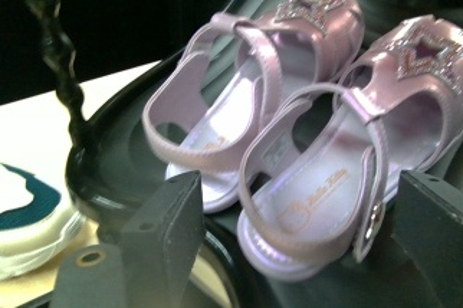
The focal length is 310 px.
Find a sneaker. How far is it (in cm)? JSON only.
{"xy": [25, 220], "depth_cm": 23.7}
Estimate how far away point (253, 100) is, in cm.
14.5
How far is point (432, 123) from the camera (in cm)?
16.7
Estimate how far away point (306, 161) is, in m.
0.169
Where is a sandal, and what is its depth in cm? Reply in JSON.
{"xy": [299, 45], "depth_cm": 21.6}
